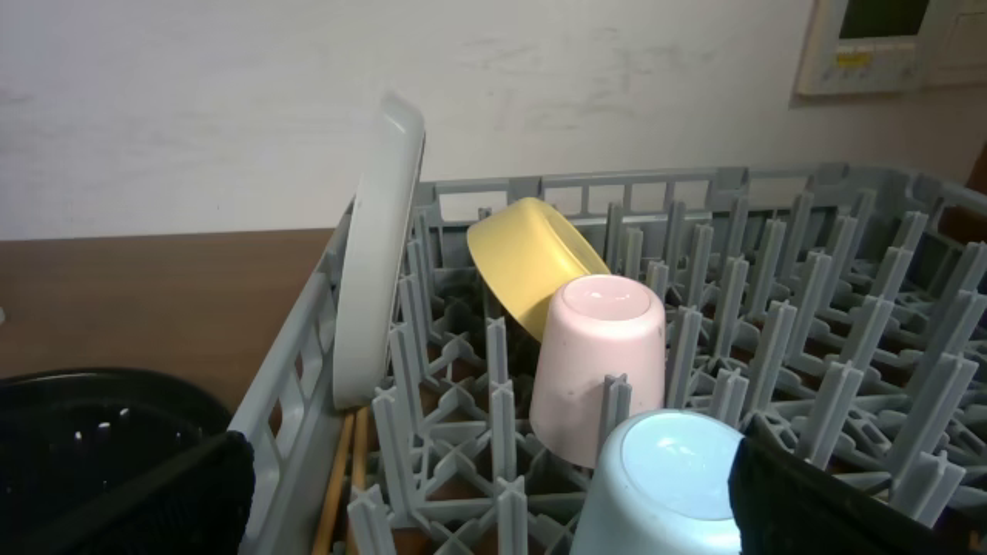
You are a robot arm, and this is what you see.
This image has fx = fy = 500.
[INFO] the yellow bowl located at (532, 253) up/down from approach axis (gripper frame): 43 mm down
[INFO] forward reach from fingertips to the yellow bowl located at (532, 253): 212 mm
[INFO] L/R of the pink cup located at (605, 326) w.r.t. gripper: Right
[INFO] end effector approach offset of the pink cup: 140 mm
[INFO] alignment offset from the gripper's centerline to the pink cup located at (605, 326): 56 mm right and 52 mm down
